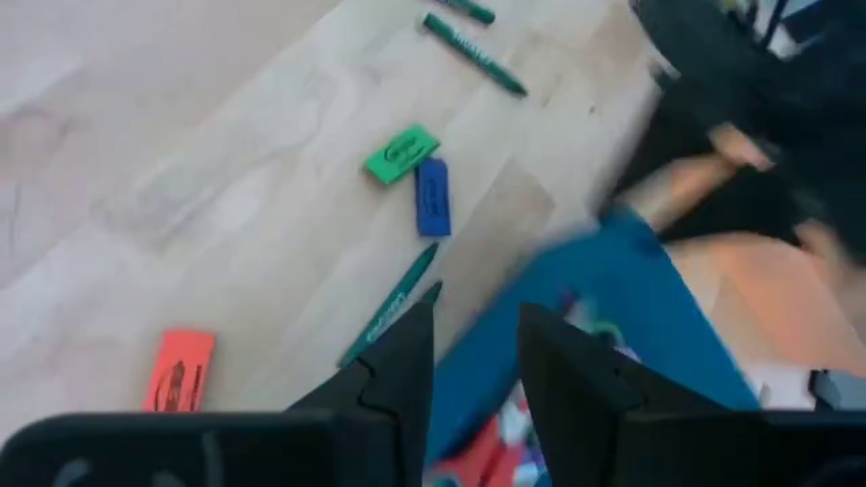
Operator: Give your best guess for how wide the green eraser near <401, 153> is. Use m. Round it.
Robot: about 0.02 metres
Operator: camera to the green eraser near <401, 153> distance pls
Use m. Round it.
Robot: about 0.25 metres
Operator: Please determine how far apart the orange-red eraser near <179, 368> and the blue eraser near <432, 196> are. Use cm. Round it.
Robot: about 15 centimetres
